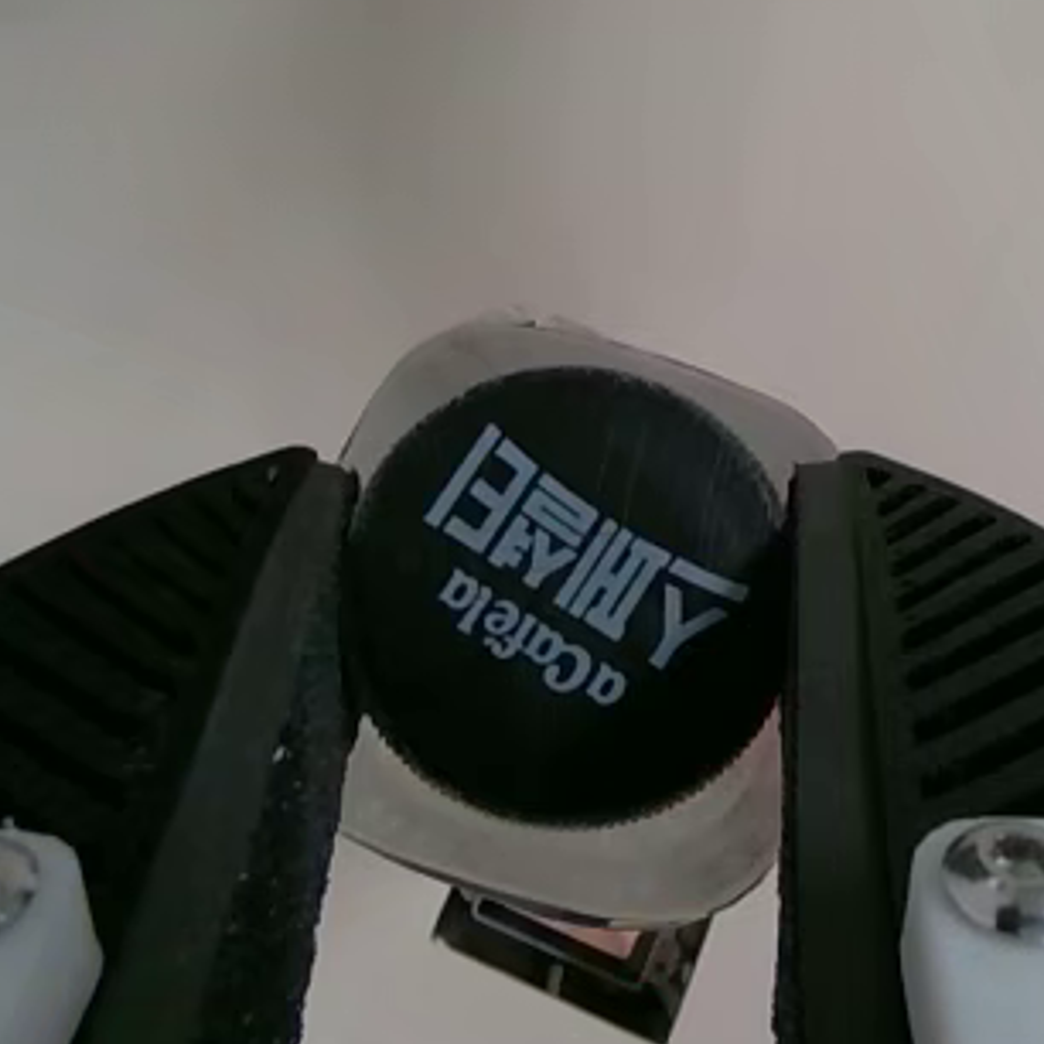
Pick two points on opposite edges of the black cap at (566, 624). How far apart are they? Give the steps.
True size: about 3.9 cm
Edges: (566, 370), (566, 823)
Apparent size = 823 - 370 = 453 px
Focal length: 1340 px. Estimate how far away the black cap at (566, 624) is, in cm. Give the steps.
Distance from the camera = focal length * true size / apparent size = 1340 * 3.9 / 453 = 11.5 cm
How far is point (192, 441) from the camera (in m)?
0.347
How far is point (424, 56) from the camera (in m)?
0.389
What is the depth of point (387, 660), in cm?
11.4
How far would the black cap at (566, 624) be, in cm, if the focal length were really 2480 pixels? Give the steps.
Distance from the camera = focal length * true size / apparent size = 2480 * 3.9 / 453 = 21.4 cm
